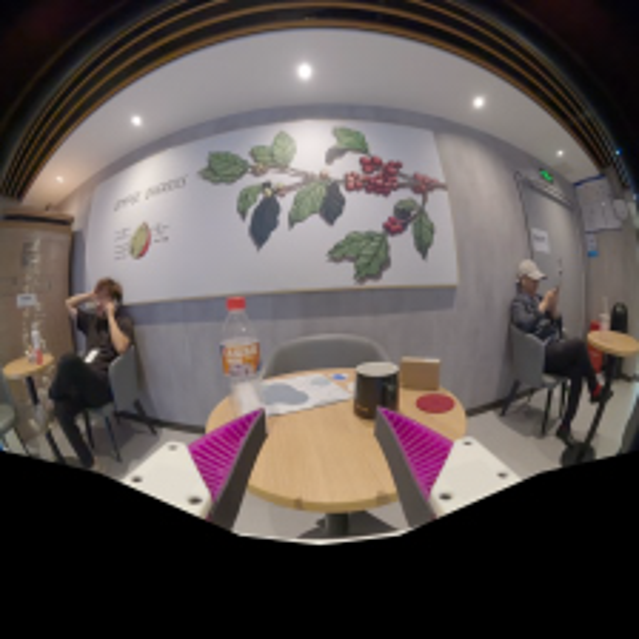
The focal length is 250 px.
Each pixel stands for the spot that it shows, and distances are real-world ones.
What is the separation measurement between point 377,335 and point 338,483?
4.286 ft

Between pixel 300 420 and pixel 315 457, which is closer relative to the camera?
pixel 315 457

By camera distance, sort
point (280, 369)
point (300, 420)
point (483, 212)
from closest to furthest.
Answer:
point (300, 420), point (280, 369), point (483, 212)

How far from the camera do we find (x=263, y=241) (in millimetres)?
1418

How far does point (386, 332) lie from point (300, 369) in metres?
0.586

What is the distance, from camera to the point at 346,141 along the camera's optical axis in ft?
4.413

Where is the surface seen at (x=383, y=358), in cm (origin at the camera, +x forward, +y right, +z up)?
(117.2, 31.0, -19.2)

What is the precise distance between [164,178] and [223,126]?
0.578m

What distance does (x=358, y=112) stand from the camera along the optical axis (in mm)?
1324

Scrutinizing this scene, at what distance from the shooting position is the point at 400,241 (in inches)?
56.32

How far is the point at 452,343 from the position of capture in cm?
156.1

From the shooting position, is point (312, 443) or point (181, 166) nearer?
point (312, 443)

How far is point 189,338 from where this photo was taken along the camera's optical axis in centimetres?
152.8

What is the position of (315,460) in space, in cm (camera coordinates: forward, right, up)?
(34.0, -0.7, -21.9)

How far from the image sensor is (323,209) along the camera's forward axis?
1.402m

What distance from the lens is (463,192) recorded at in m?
1.434

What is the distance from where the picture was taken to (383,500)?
24.7 centimetres

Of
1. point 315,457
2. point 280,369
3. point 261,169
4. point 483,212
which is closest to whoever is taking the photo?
point 315,457

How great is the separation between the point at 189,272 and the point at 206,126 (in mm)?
1159

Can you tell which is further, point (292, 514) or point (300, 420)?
point (292, 514)

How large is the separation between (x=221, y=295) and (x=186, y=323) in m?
0.343

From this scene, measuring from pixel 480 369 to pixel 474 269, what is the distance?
2.484 feet

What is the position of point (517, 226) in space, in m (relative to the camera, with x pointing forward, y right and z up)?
(1.472, 1.664, 0.769)
